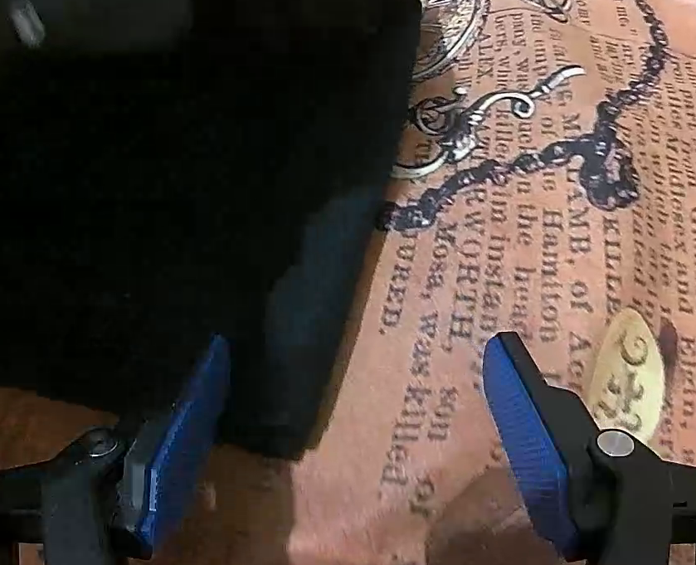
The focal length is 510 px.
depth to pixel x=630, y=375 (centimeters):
13.2
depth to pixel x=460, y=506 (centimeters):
11.0
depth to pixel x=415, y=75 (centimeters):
20.3
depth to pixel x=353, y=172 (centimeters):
16.3
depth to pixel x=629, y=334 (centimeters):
13.5
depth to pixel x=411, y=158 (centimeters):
17.5
